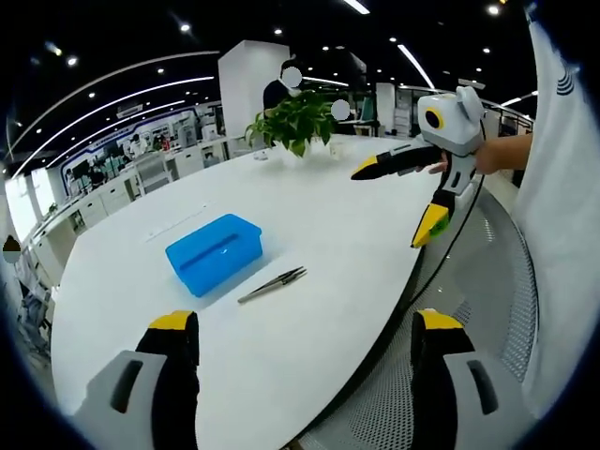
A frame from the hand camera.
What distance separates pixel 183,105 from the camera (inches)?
157.9 inches.
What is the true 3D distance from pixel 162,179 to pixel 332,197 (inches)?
Around 95.4 inches, point to point.
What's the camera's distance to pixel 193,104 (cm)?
Around 414.7 centimetres.
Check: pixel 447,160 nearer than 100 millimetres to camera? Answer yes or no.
no
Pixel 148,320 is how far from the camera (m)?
Roughly 0.229 metres.
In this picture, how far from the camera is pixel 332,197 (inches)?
22.2 inches or so.
